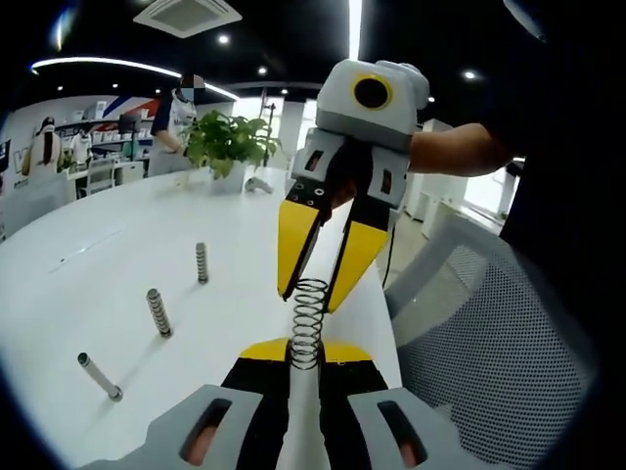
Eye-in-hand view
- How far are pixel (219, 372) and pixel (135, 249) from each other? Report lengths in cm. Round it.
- 30 cm
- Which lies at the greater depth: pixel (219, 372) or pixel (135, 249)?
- Pixel (135, 249)
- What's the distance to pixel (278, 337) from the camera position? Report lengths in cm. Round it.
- 20 cm
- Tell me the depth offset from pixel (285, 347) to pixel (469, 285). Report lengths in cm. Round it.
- 11 cm
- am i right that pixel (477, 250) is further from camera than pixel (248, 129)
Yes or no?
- No
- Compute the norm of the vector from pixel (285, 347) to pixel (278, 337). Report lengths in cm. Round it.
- 12 cm
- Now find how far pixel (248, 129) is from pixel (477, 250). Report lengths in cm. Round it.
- 77 cm
